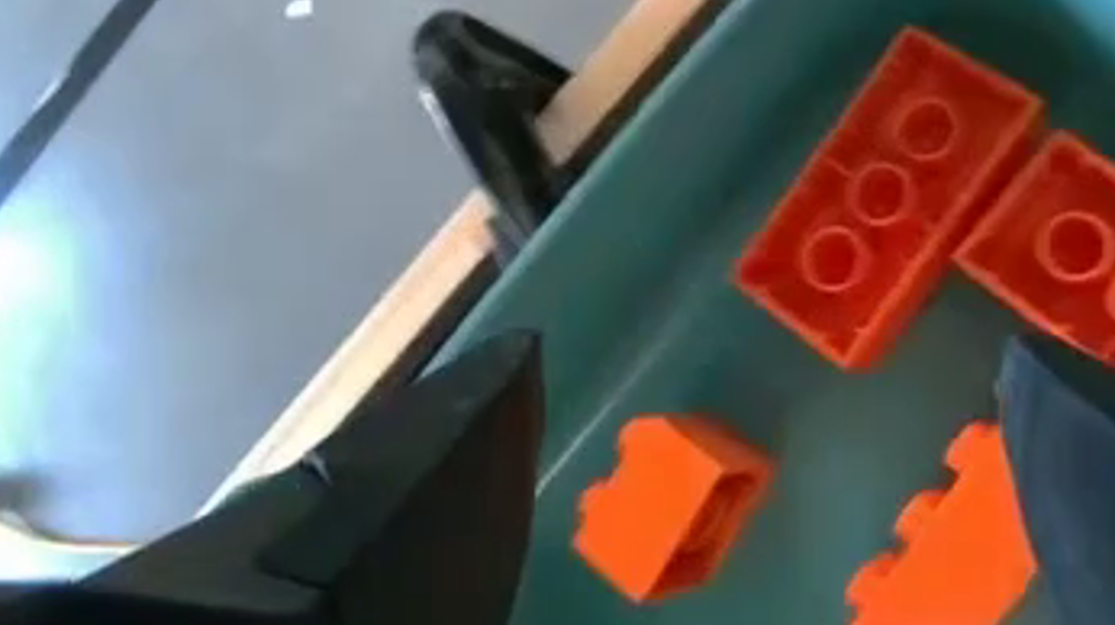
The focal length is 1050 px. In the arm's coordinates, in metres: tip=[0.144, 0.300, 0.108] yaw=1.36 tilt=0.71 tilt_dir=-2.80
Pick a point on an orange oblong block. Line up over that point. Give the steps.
Orange oblong block: at (842, 262)
Spot straight below the gripper: (990, 421)
Error right in the image: about -0.024 m
Error up in the image: about 0.032 m
Image right, in the arm's axes = (cos(yaw), sin(yaw)) = (cos(1.36), sin(1.36)) = (0.209, 0.978)
Image up, in the arm's axes = (-sin(yaw), cos(yaw)) = (-0.978, 0.209)
Move = error right * image right + error up * image up = -0.024 * (0.209, 0.978) + 0.032 * (-0.978, 0.209) = (-0.036, -0.017) m
Target = tip + move = (0.144, 0.300) + (-0.036, -0.017) = (0.108, 0.283) m
Length of the move = sqrt((-0.036)^2 + (-0.017)^2) = 0.040 m
Already lined up (within 0.02 m)? 0.040 >= 0.02, so no
